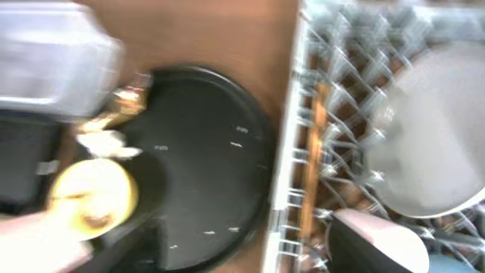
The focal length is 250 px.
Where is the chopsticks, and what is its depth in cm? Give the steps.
Pixel: (311, 162)
Endpoints: (303, 240), (322, 84)
Size in the image = √((322 − 303)² + (240 − 84)²) = 157 px
Real size ≈ 24.3 cm
Depth = focal length × real size ÷ size in the image = 250 × 24.3 ÷ 157 = 38.7 cm
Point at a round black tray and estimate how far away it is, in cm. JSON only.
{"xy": [213, 160], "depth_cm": 41.6}
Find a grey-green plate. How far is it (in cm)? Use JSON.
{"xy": [432, 136], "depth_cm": 28.6}
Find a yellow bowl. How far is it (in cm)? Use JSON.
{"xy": [95, 199], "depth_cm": 40.8}
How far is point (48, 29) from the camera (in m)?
0.524
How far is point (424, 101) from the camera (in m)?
0.303
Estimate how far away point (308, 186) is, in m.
0.365
